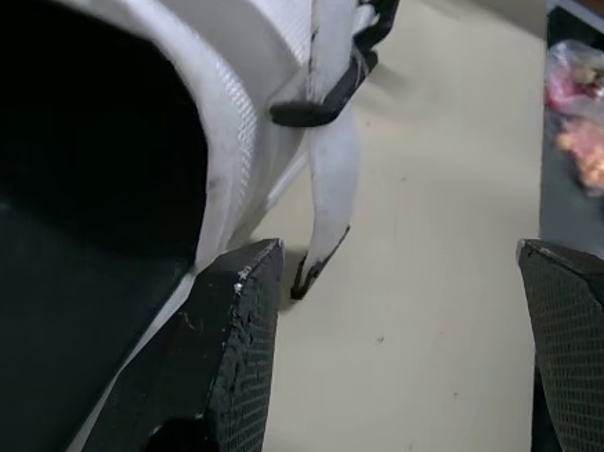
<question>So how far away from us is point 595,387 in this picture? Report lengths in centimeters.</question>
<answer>roughly 6.8 centimeters</answer>
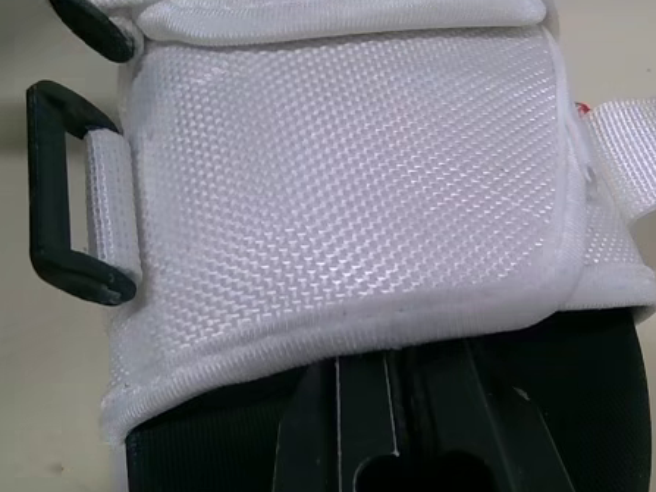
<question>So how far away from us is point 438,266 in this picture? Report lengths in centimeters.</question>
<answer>roughly 8.0 centimeters</answer>
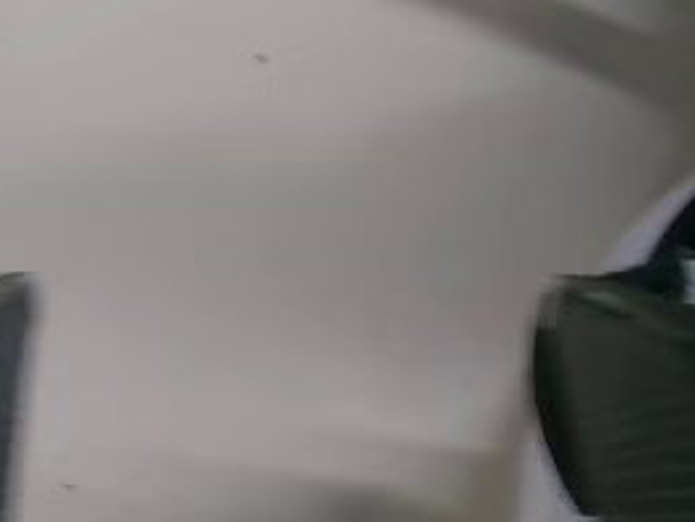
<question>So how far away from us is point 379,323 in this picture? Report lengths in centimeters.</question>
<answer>roughly 14.2 centimeters</answer>
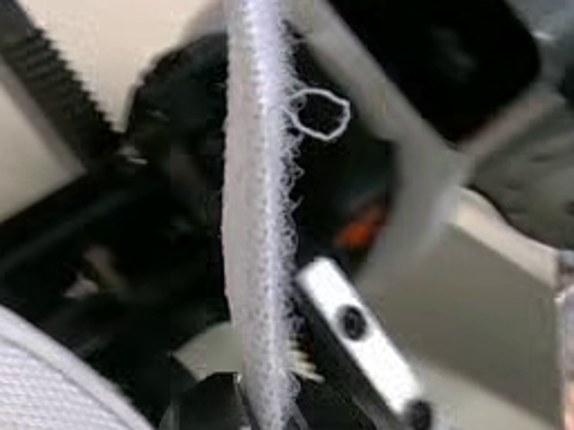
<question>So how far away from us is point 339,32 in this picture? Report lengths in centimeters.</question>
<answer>roughly 14.0 centimeters</answer>
